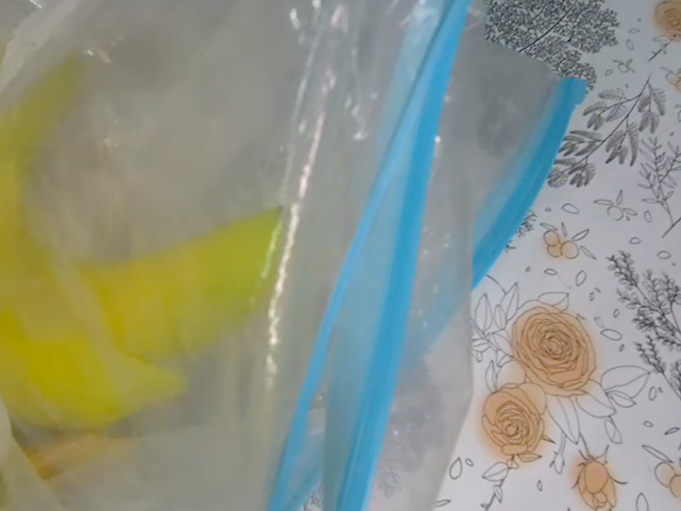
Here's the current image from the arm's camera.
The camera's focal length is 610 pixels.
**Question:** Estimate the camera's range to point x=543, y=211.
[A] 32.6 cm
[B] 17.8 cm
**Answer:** [A] 32.6 cm

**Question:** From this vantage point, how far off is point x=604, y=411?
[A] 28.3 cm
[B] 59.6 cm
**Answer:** [A] 28.3 cm

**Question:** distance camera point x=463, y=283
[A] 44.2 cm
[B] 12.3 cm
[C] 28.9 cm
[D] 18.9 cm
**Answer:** [C] 28.9 cm

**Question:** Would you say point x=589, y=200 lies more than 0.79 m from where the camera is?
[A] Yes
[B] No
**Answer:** [B] No

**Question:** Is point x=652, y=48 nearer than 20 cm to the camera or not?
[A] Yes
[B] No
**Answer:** [B] No

